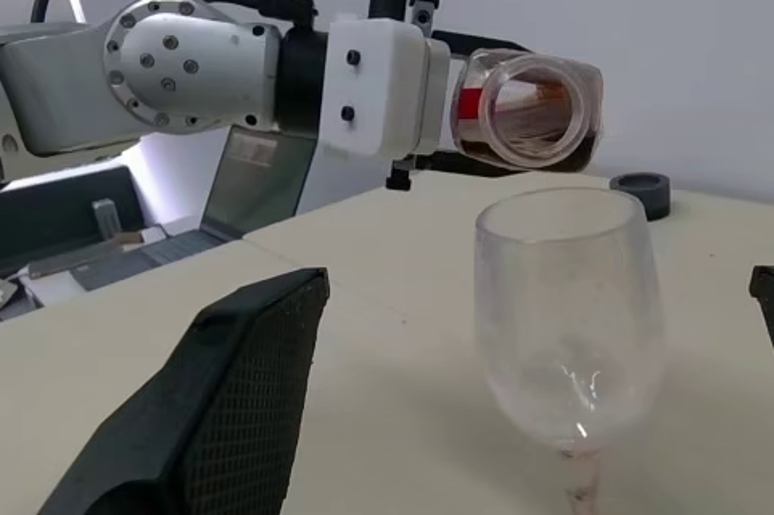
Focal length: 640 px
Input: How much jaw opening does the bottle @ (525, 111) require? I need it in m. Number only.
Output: 0.060
